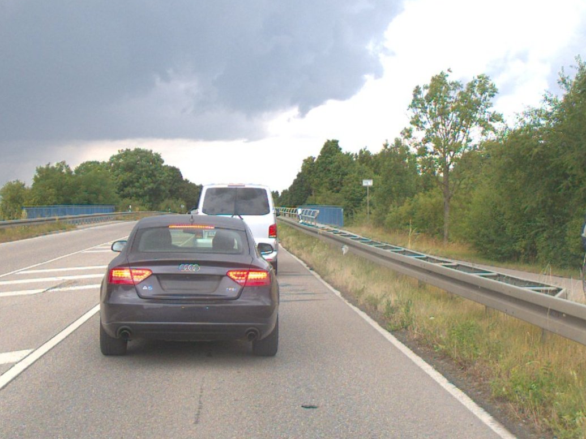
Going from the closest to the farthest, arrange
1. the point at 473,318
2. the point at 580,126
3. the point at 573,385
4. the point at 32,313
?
the point at 573,385
the point at 473,318
the point at 32,313
the point at 580,126

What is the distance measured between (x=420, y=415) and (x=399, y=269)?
8524 millimetres

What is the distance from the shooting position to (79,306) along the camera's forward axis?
44.8 feet

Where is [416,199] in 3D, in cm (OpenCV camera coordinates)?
(556, -87, 4156)

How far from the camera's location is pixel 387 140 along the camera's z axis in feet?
163

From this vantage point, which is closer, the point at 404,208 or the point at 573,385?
the point at 573,385

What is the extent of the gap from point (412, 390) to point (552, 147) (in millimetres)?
17742

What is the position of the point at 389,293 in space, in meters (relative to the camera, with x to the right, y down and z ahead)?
(1.46, 1.07, 13.94)

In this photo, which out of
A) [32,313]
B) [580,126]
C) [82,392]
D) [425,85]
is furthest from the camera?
[425,85]

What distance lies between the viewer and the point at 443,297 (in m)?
13.1

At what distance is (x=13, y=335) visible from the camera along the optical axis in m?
10.7

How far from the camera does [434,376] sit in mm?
8481

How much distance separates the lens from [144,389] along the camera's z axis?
7727mm

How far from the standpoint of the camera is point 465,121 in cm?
3597

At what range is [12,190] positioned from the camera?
3079 inches

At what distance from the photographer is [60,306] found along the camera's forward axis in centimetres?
1360

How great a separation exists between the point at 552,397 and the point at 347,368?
2.46 m

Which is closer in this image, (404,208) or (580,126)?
(580,126)

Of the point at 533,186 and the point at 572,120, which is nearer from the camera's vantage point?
the point at 572,120

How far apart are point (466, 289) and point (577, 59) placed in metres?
12.0

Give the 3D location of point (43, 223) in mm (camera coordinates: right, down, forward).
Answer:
(-12664, 179, 45956)

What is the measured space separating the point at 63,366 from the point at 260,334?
74.2 inches

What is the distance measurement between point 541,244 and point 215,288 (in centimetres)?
1753
